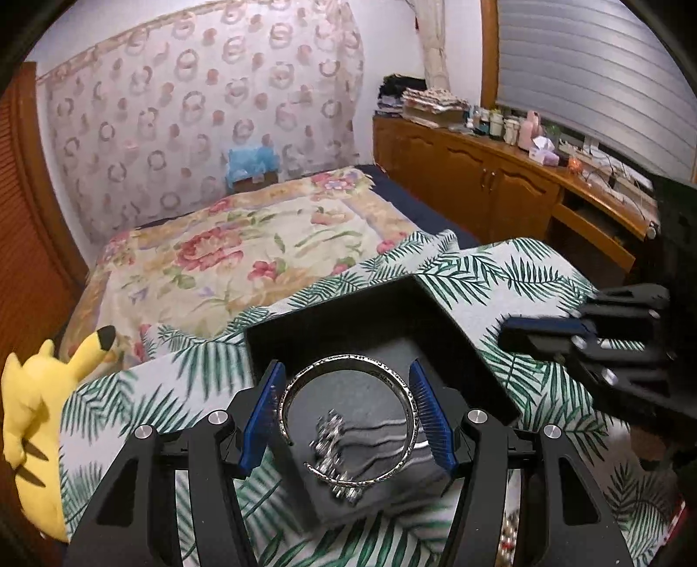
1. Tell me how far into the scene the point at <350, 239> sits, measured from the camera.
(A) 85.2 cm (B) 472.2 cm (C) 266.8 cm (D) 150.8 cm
(A) 85.2 cm
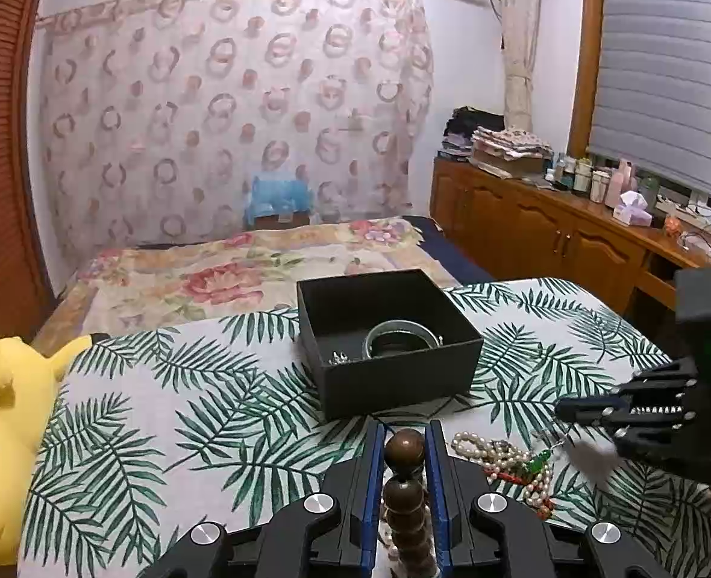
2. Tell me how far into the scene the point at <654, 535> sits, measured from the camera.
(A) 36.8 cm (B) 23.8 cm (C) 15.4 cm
(C) 15.4 cm
